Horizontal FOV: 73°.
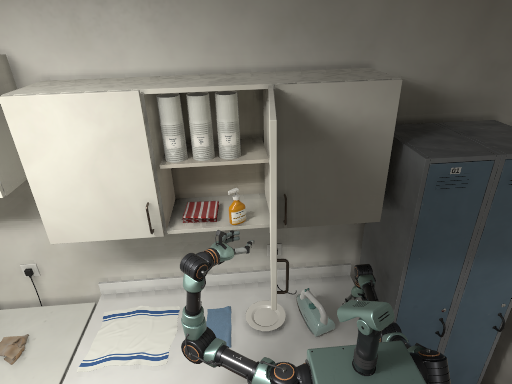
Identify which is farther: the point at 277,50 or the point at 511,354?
the point at 511,354

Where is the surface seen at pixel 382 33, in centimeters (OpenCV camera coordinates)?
(55.3, -69.3, 151.7)

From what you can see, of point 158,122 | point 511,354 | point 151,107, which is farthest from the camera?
point 511,354

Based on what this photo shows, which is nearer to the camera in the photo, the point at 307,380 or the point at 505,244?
the point at 307,380

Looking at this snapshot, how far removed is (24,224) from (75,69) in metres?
0.864

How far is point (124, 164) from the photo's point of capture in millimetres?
1340

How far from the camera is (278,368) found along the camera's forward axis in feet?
3.491

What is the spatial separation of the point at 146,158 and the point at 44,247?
38.44 inches

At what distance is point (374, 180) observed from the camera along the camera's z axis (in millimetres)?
1463

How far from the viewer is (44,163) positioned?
51.65 inches

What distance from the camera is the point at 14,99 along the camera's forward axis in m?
1.202

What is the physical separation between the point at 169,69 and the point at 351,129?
0.818m

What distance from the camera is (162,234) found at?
4.905ft

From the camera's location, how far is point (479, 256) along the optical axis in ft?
5.024

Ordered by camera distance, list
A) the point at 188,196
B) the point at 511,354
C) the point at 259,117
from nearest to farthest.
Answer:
the point at 259,117, the point at 188,196, the point at 511,354

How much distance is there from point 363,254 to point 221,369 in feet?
3.249

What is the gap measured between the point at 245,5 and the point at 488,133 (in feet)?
3.919

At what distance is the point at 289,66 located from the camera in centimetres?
154.6

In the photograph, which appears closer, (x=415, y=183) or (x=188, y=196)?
(x=415, y=183)

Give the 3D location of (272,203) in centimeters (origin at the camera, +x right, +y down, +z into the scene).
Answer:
(4.4, 3.1, 93.3)

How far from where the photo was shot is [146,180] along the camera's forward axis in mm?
1377

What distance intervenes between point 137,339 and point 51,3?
152.8 centimetres

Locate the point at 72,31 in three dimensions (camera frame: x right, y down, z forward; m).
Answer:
(-0.748, -0.654, 1.414)
